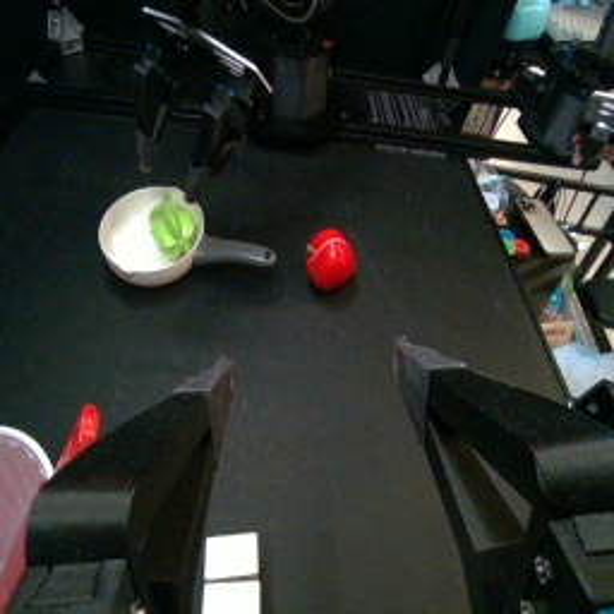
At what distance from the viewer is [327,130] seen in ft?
2.07

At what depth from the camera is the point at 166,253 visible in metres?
0.44

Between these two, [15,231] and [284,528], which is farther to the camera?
[15,231]

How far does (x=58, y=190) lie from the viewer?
503 mm

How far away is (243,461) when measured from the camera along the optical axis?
0.34m

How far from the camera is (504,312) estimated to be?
474 millimetres

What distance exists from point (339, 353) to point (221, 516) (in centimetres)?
17.5

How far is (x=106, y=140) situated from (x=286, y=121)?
279 mm

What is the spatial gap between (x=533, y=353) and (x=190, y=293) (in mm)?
408

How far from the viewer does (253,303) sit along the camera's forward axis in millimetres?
440

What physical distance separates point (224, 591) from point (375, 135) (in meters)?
0.58

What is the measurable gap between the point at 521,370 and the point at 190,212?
0.42 metres

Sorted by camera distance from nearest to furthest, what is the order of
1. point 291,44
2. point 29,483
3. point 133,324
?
point 29,483
point 133,324
point 291,44

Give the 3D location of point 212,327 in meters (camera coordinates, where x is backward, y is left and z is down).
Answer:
(-0.417, 0.106, 0.015)

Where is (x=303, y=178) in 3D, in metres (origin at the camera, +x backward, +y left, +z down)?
(-0.578, 0.007, -0.151)

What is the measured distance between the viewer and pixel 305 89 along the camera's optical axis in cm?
58.7

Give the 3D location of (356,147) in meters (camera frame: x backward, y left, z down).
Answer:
(-0.645, -0.082, -0.209)

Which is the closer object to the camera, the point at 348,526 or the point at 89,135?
the point at 348,526

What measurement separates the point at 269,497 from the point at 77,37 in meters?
0.76

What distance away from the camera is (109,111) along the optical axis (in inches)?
24.30

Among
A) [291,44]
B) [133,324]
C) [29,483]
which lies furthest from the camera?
[291,44]

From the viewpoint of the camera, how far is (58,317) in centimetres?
40.1

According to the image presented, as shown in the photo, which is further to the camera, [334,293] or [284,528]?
[334,293]
